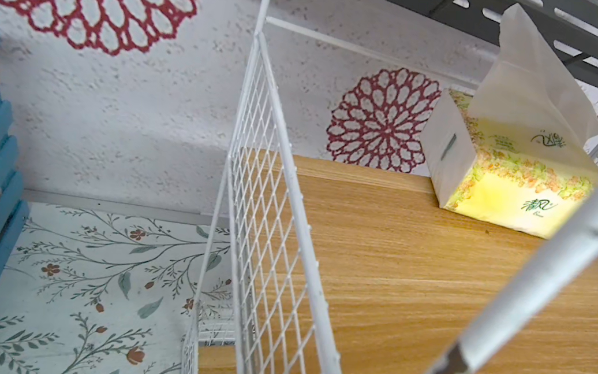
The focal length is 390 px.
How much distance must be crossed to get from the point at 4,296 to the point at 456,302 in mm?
408

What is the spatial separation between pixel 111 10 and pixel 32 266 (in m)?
0.249

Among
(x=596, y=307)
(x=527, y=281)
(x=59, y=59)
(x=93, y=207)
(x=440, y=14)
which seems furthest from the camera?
(x=93, y=207)

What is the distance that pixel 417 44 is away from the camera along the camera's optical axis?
0.449 meters

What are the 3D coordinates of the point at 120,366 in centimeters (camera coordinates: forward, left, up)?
(36.8, 16.3, -15.7)

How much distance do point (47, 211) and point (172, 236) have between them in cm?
13.3

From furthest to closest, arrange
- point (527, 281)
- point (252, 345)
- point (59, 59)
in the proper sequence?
point (59, 59)
point (252, 345)
point (527, 281)

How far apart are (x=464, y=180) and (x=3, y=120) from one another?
0.397 meters

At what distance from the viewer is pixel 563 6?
0.347 m

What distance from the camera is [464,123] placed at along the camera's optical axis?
245 millimetres

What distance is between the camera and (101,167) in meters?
0.501

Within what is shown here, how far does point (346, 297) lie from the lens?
0.177 m

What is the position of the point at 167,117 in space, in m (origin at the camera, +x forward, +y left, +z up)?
(0.471, 0.148, 0.073)

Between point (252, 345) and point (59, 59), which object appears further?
point (59, 59)

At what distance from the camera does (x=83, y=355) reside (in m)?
0.367

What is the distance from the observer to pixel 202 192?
53.9cm

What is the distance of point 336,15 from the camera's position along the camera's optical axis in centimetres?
42.2

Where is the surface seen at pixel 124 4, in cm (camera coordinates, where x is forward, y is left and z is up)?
(39.5, 16.0, 15.8)

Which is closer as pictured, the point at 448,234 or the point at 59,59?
the point at 448,234

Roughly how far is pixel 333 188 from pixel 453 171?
8.1cm

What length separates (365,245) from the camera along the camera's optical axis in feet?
0.674

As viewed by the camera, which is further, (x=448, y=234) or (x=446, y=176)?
(x=446, y=176)

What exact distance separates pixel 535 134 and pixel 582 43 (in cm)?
17.2
